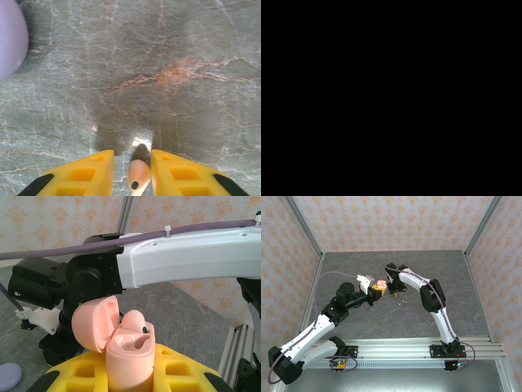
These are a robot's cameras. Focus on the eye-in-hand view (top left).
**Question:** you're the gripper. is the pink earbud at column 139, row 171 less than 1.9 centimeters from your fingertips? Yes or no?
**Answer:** Yes

